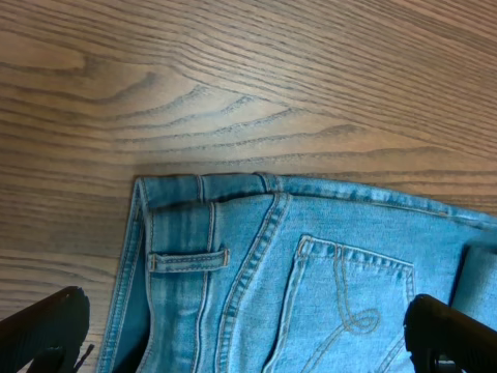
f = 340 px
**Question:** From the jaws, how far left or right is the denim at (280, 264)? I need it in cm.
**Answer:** 2.1 centimetres right

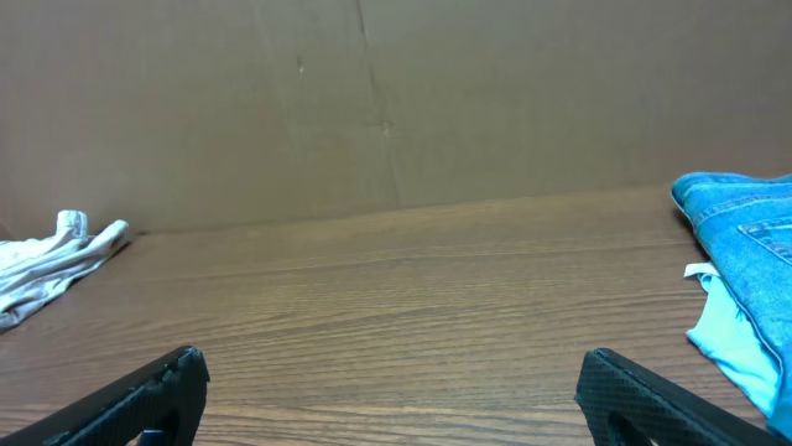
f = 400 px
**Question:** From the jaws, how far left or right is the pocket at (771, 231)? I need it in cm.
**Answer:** 34.4 centimetres right

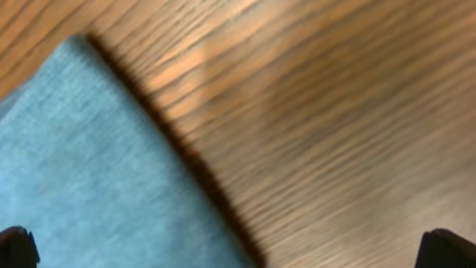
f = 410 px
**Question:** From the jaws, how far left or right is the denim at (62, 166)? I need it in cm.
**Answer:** 8.7 centimetres left

